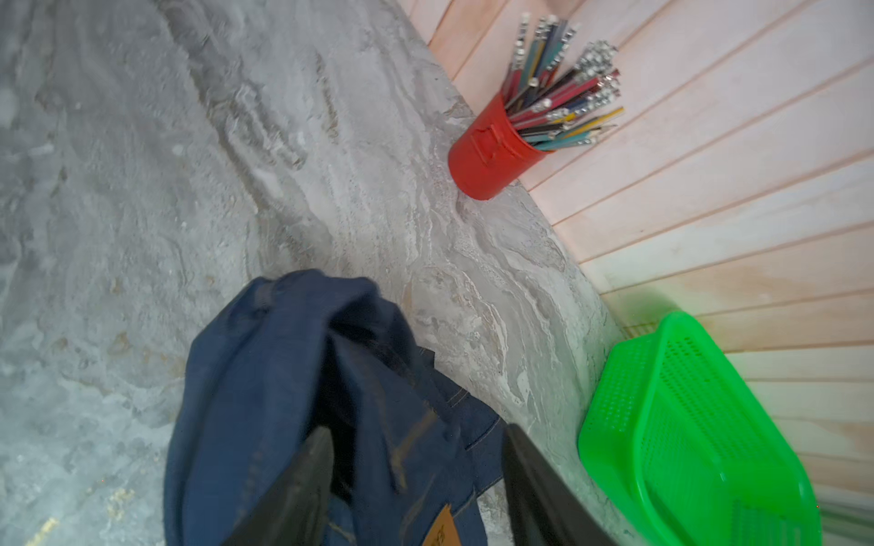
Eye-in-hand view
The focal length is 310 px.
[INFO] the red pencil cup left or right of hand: right
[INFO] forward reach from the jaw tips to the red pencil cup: 12.5 in
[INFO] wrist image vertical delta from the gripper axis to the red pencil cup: 1.4 in up
